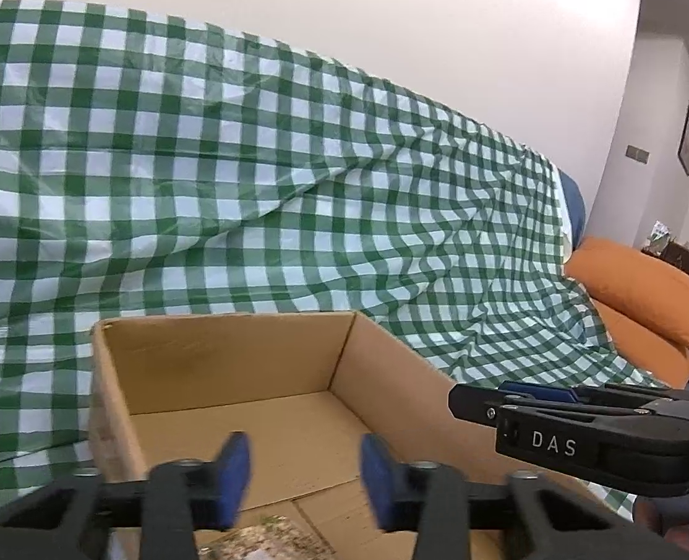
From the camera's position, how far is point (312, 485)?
375 millimetres

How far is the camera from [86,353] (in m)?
0.47

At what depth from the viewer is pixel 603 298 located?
1195 millimetres

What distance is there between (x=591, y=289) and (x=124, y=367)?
1.26 m

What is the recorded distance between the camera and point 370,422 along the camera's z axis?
47.9 centimetres

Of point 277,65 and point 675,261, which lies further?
point 675,261

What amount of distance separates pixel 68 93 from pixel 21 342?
317 mm

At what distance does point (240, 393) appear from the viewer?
0.45 metres

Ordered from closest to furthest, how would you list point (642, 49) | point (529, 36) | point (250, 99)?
point (250, 99)
point (529, 36)
point (642, 49)

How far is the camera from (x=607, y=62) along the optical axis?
1.58m

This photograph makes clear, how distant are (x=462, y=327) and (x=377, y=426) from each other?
488mm

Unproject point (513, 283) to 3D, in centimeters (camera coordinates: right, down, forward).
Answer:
(43.5, 0.2, 112.8)

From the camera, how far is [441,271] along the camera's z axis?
0.87m

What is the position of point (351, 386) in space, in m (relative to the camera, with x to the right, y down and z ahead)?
(0.009, 0.118, 0.503)

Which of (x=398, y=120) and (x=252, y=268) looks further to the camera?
(x=398, y=120)

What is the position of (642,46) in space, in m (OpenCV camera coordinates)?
(2.047, -1.644, 2.346)

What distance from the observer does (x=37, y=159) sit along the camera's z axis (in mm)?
459

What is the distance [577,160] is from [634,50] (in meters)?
1.73

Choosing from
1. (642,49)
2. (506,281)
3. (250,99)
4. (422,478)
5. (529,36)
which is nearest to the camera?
(422,478)

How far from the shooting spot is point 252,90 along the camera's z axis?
0.64 metres

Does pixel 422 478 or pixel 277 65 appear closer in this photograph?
pixel 422 478

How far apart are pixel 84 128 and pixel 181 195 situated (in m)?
0.16

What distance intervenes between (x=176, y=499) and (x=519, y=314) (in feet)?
3.66
